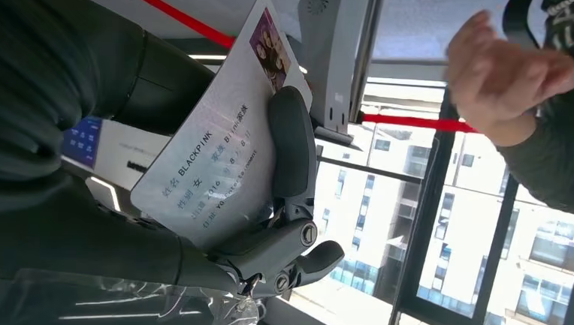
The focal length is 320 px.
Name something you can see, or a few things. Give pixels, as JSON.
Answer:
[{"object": "ID card", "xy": [216, 164]}]

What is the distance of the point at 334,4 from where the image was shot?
4.072 feet

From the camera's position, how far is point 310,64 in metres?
1.261

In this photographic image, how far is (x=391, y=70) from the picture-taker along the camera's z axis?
349.7 centimetres

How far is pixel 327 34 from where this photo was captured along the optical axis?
4.065 ft
